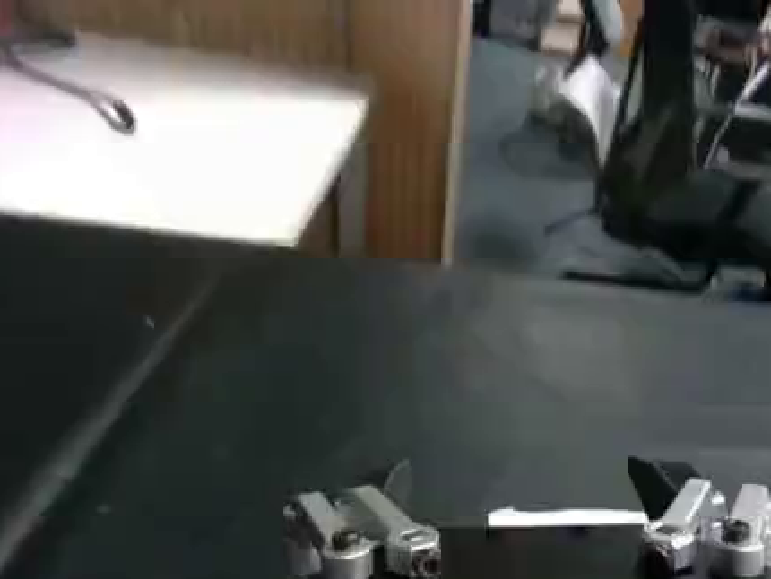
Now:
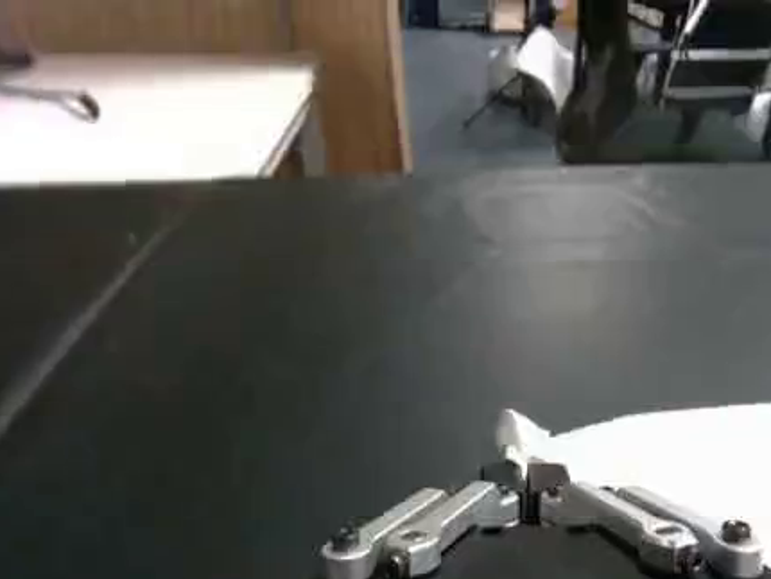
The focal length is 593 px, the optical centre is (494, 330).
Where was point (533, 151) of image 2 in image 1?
[569, 183]
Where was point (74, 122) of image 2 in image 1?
[108, 132]
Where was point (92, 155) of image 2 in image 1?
[122, 179]
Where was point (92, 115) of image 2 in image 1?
[127, 127]
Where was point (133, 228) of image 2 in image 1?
[152, 303]
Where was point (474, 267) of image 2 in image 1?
[537, 431]
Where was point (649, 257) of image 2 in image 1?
[736, 444]
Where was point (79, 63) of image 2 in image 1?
[122, 52]
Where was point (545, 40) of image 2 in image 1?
[594, 70]
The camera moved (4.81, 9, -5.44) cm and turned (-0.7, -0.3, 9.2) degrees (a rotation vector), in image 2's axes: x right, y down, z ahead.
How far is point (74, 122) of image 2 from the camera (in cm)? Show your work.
Same point in image 1: (108, 132)
Lens distortion: small
With the camera's turn undone = (108, 132) rotated by (0.7, 0.3, -9.2) degrees = (84, 189)
Shift in y = 189 − 122 = 67 px
Pixels from centre = 189 − 330 = -141 px
Depth = (focal length × move down − pixels from centre × move ahead) ÷ shift = (593 × 9 − (-141) × (-5.44)) ÷ 67 = (5337 − 767.04) ÷ 67 = 4569.96 ÷ 67 = 68.2 cm
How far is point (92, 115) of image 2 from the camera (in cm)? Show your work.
Same point in image 1: (127, 127)
Lens distortion: small
With the camera's turn undone = (127, 127) rotated by (0.7, 0.3, -9.2) degrees = (102, 181)
Shift in y = 181 − 115 = 66 px
Pixels from centre = 181 − 330 = -149 px
Depth = (focal length × move down − pixels from centre × move ahead) ÷ shift = (593 × 9 − (-149) × (-5.44)) ÷ 66 = (5337 − 810.56) ÷ 66 = 4526.44 ÷ 66 = 68.6 cm
